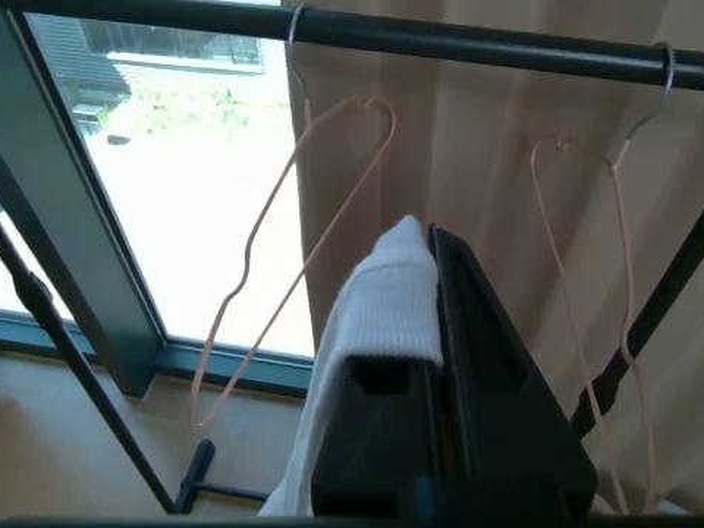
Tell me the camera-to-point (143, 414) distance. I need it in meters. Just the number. 1.43
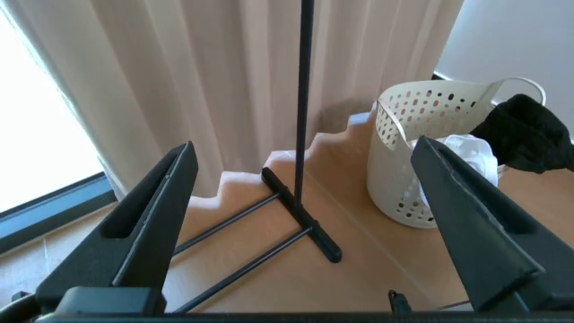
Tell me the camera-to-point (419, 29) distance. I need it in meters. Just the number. 1.18
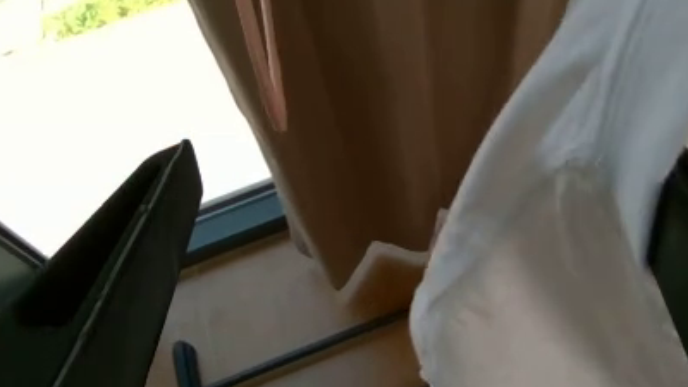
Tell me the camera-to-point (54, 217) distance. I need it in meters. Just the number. 1.26
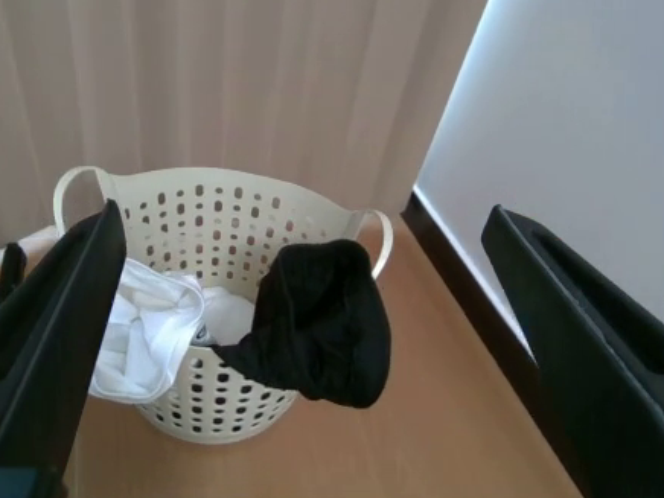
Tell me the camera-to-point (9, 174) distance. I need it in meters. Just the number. 0.96
